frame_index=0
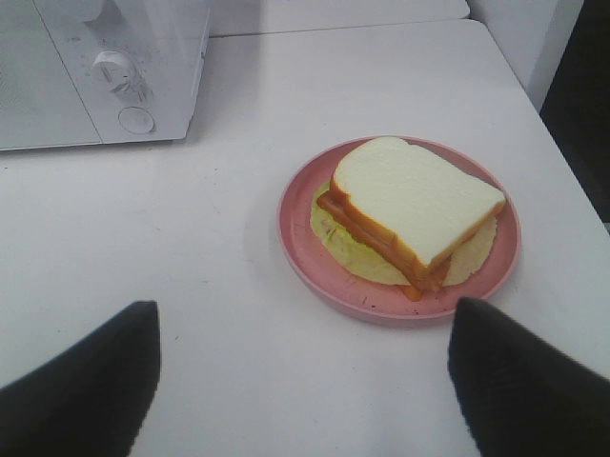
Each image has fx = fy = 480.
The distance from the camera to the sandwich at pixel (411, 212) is 390 mm.
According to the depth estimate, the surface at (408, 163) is 432 mm from the camera.
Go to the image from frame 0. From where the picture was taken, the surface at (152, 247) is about 448 mm away.
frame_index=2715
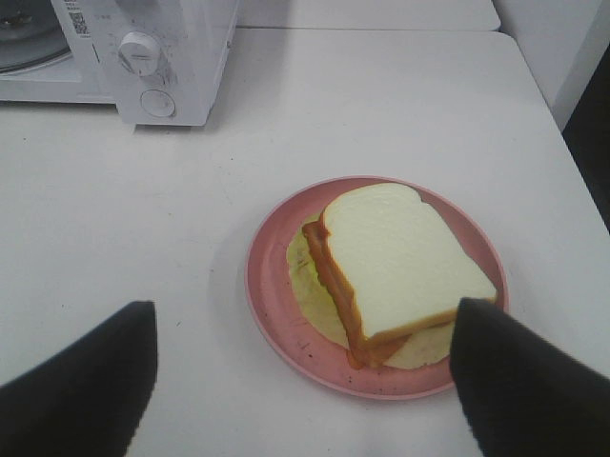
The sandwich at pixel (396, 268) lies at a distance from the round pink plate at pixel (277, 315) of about 103 mm.
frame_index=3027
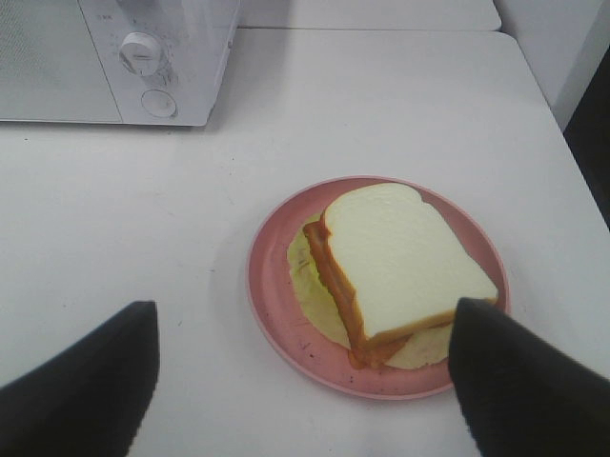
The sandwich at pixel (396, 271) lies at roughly 359 mm from the camera.
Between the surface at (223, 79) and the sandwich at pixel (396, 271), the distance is 378 mm.
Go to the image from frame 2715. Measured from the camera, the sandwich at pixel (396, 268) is 362 mm away.
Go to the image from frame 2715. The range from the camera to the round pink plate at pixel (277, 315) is 386 mm.
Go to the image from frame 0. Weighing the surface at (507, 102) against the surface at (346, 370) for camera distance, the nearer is the surface at (346, 370).
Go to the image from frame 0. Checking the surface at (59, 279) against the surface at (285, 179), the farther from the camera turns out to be the surface at (285, 179).
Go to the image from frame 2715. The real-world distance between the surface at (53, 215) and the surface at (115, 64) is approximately 160 mm.
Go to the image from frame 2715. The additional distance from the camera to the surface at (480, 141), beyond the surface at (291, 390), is 186 mm.
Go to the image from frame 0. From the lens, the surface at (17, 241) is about 463 mm away.
